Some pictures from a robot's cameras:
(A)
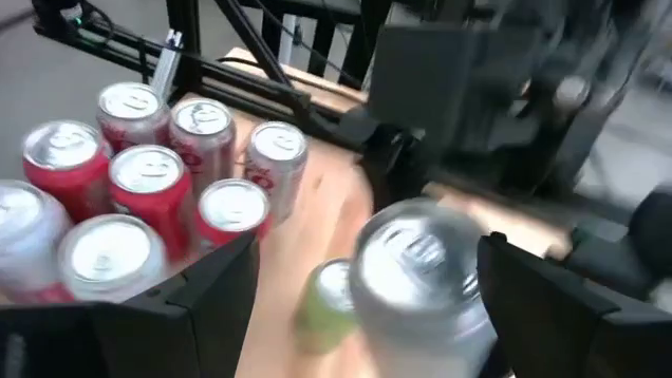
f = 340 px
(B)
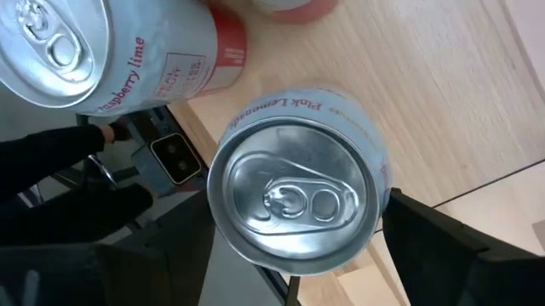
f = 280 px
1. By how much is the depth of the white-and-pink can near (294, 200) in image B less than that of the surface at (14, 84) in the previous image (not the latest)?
1451 mm
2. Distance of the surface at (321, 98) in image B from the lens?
96 mm
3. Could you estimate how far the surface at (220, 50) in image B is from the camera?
144 mm
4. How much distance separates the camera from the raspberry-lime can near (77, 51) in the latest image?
87 mm
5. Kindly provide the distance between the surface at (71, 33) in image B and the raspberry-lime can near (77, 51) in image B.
6 mm
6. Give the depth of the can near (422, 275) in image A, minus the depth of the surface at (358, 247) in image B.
41 mm
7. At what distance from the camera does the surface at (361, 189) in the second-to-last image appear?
571 mm
